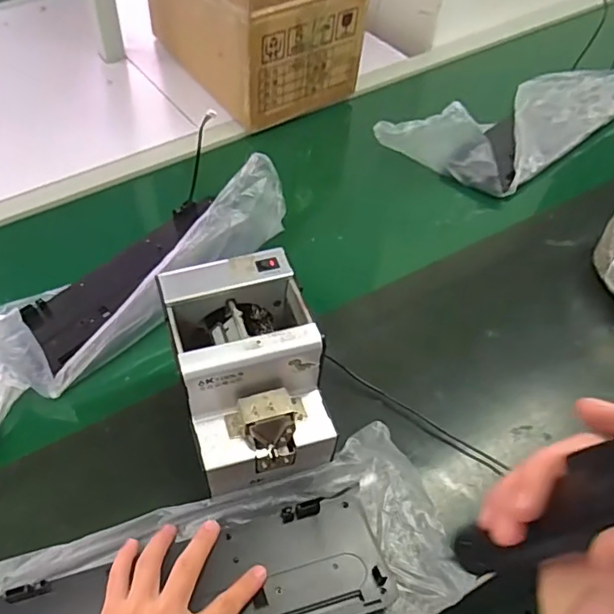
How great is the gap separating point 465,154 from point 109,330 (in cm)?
56.1

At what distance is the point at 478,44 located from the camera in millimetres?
1096

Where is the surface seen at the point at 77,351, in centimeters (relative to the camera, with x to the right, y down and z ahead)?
(-25.9, 5.3, 56.6)

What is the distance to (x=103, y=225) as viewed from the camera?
4.093 ft

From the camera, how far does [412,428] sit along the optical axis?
56.8cm

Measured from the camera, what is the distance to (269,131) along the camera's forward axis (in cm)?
95.9

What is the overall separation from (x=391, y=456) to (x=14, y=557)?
14.52 inches

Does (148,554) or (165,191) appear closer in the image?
(148,554)

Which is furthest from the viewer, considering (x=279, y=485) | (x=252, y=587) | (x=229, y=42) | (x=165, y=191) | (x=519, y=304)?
(x=165, y=191)

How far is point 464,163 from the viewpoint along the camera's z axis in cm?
85.0

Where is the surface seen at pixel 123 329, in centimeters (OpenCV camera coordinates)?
(-21.3, 3.0, 58.9)

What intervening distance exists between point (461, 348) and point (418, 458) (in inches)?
6.59

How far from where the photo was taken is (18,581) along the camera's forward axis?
0.40 m

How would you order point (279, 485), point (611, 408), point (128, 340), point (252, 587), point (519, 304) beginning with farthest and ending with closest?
point (519, 304) > point (128, 340) > point (279, 485) > point (252, 587) > point (611, 408)

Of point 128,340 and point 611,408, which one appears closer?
point 611,408

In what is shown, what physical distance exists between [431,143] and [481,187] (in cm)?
9.6

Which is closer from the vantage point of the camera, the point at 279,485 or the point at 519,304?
the point at 279,485

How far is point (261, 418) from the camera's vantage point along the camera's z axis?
0.45 meters

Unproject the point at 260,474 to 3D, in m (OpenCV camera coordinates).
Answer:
(-0.045, 0.162, 0.477)

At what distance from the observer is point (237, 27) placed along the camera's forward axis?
843mm

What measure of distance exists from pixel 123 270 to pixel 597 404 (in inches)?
23.28

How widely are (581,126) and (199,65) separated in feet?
2.03

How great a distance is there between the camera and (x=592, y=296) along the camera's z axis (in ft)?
2.50
